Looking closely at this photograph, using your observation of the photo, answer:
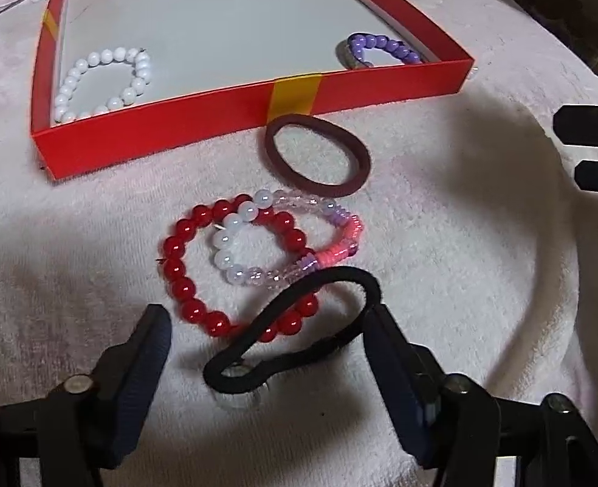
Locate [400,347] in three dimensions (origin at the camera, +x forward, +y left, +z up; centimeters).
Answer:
(9.4, -2.7, -2.8)

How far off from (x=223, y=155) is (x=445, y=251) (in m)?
0.114

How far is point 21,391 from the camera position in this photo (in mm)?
103

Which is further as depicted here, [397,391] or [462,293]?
[462,293]

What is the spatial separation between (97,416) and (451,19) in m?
0.432

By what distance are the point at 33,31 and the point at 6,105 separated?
11.1 cm

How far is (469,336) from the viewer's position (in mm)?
145

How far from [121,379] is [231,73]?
180 mm

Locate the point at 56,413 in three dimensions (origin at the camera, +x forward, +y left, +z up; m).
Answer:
(0.062, 0.050, -0.038)

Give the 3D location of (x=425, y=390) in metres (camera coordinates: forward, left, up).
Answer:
(0.079, -0.030, -0.034)

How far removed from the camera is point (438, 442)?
0.228ft

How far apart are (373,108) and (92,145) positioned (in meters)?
0.154

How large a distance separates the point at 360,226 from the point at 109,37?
216 millimetres

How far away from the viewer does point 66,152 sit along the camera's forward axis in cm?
13.9

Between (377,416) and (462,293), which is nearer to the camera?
(377,416)

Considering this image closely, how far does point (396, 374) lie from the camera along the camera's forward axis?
3.51 inches

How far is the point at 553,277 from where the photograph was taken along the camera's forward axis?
0.162 m

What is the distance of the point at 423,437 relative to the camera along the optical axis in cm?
7.1

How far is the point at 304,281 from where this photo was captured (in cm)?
13.8

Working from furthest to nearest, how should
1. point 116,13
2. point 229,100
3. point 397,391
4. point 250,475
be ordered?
point 116,13 > point 229,100 > point 250,475 > point 397,391

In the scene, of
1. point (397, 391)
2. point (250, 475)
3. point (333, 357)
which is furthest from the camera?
point (333, 357)

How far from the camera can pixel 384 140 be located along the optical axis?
0.193m
